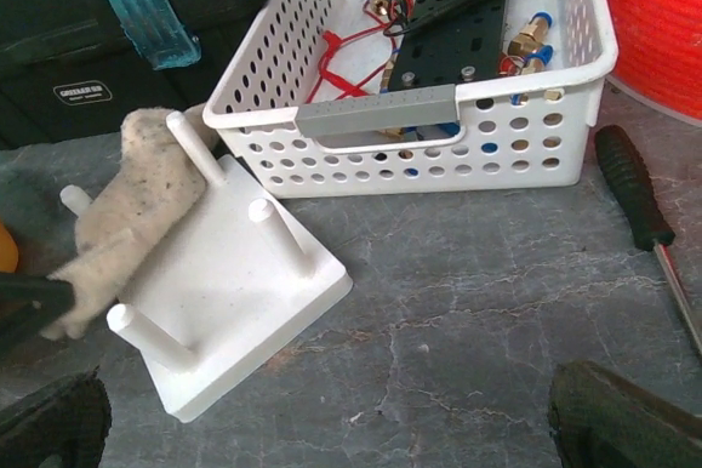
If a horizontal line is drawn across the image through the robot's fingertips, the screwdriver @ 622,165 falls above it.
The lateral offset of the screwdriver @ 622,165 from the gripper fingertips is 15 cm right.
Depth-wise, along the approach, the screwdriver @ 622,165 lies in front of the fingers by 16 cm.
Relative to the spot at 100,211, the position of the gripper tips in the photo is lower.
